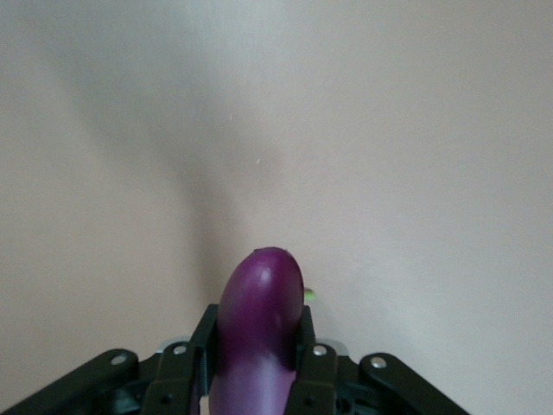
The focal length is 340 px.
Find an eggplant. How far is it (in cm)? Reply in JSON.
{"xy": [262, 300], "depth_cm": 13.1}
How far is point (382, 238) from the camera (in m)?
0.288
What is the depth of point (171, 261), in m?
0.295
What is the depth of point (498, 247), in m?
0.287
